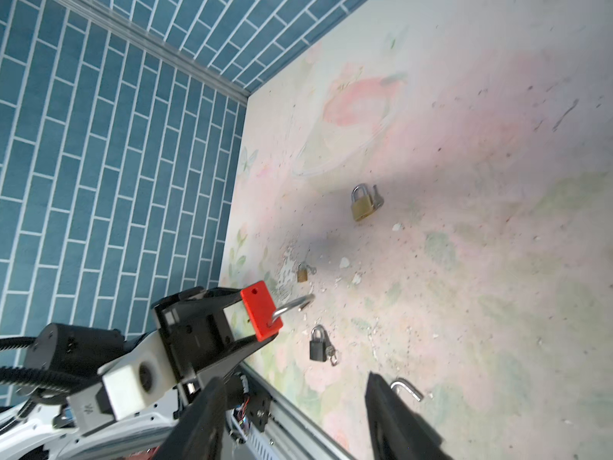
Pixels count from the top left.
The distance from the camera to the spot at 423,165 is 0.359 m.
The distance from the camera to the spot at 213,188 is 0.834 m.
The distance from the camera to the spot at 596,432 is 0.210 m.
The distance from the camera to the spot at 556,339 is 0.237 m.
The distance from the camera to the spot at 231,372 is 0.231 m.
